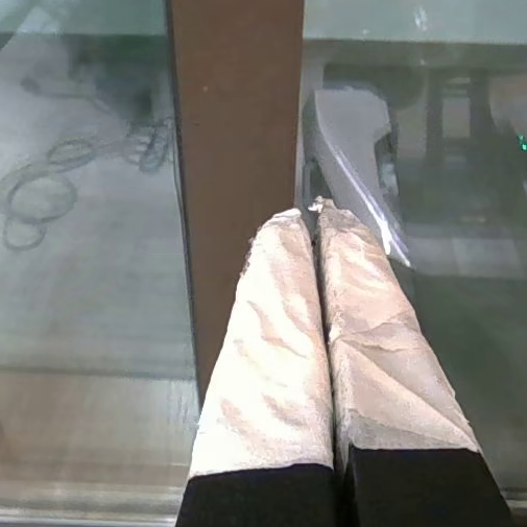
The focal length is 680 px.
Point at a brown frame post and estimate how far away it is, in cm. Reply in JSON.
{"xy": [235, 94], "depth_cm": 43.7}
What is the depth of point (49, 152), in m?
0.541
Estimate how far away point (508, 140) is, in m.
0.543
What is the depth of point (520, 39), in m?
0.479
